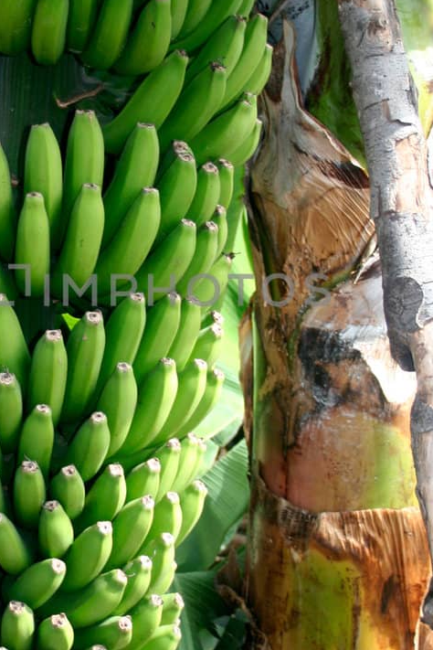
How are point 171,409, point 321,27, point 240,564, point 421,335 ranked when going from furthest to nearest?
point 240,564
point 321,27
point 171,409
point 421,335

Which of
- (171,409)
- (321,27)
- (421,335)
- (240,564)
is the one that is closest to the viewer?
(421,335)

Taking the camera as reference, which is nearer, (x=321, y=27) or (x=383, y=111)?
(x=383, y=111)

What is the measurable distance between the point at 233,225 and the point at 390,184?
1.00 feet

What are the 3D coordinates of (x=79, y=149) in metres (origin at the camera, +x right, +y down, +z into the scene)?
(-0.14, -0.18, 1.14)

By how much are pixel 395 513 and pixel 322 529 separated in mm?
106

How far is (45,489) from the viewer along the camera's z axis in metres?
1.10

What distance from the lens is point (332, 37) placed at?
4.69 ft

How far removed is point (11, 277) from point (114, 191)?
14 cm

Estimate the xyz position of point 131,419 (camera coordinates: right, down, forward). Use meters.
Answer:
(-0.09, 0.10, 1.15)

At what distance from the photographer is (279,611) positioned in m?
1.66

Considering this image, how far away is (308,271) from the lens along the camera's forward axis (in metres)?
1.57

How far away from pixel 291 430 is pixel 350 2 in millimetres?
661

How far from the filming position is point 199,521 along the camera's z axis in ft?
7.13

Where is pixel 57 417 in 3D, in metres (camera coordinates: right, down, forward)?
(-0.17, 0.10, 1.15)

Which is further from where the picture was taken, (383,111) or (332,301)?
(332,301)

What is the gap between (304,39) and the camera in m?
1.53

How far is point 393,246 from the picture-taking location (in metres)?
1.03

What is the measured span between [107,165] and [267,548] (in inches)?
27.5

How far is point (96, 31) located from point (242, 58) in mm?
187

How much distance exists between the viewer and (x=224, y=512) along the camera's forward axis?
6.96 feet

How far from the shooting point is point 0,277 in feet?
3.71
